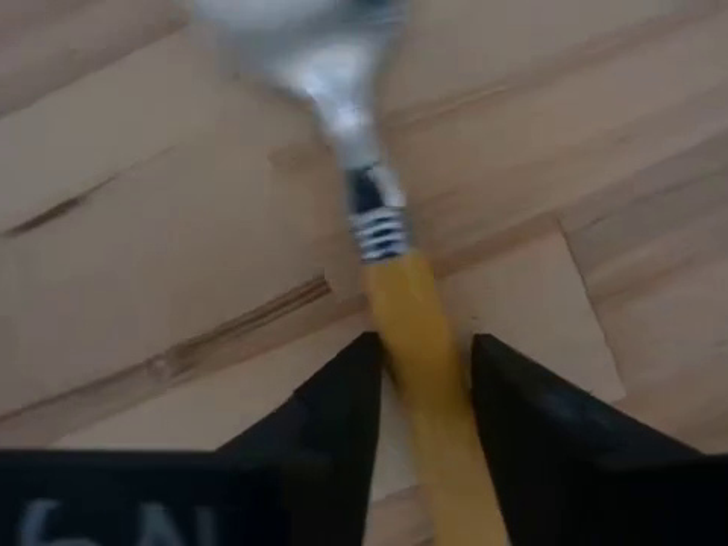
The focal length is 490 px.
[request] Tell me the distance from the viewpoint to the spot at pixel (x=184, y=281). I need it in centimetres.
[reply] It's 11.6 cm away.
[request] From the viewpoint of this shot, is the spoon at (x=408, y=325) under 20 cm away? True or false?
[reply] true
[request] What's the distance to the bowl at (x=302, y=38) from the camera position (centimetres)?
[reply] Around 9.8 cm.
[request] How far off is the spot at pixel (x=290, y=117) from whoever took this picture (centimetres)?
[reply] Around 10.7 cm.
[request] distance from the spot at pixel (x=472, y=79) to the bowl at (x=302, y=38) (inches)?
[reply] Around 1.4 in.
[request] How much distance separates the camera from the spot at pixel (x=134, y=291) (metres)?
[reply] 0.117 m.
